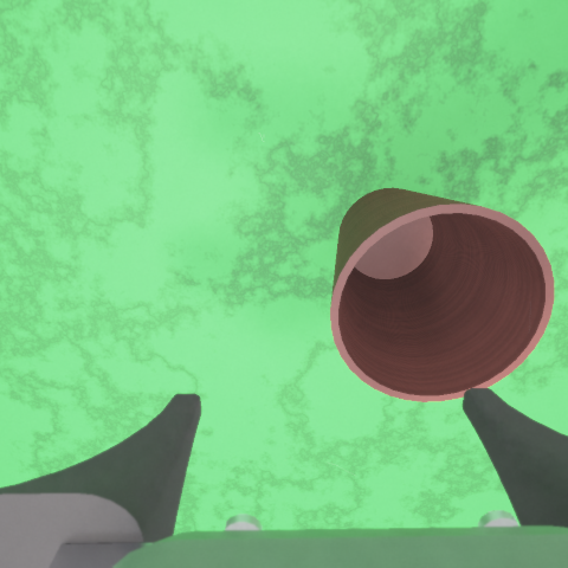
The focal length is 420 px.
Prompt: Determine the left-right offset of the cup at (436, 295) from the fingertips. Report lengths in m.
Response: Right: 0.065 m

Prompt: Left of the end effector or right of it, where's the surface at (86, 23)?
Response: Left

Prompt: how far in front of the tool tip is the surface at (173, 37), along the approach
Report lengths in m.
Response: 0.146 m

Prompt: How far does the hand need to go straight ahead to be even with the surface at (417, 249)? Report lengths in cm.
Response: 14.0 cm

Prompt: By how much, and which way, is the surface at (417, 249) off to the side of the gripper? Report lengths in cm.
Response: Right: 6.3 cm

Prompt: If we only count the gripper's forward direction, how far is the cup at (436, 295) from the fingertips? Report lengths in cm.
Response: 10.9 cm

